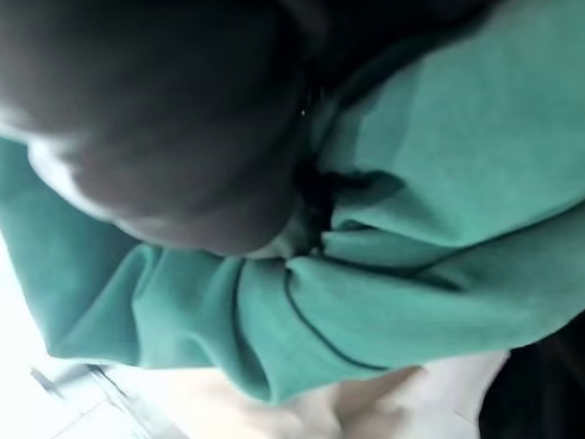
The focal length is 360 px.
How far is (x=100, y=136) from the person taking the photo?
6.5 centimetres

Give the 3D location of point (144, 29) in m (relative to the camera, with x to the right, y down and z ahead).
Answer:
(-0.022, -0.028, 0.055)

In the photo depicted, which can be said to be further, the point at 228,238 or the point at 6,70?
the point at 228,238

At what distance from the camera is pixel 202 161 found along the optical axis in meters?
0.073

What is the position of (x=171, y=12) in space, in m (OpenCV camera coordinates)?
(-0.018, -0.031, 0.056)

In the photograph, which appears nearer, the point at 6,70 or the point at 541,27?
the point at 6,70

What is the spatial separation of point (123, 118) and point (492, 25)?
7.1 centimetres

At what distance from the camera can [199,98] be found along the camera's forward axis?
65 mm

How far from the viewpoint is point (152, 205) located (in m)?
0.079

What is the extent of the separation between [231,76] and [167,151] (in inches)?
0.73

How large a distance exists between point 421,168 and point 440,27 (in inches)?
1.10

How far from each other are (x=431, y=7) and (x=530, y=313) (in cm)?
6.8

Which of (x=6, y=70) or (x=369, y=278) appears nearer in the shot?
(x=6, y=70)

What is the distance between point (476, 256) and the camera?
8.0 centimetres

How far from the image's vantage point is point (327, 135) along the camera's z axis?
90mm

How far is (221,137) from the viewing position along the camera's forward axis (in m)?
0.071

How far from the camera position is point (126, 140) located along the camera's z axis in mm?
66

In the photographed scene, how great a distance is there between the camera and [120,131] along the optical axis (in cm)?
6.5

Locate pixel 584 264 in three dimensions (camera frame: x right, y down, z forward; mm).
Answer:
(67, 11, 82)
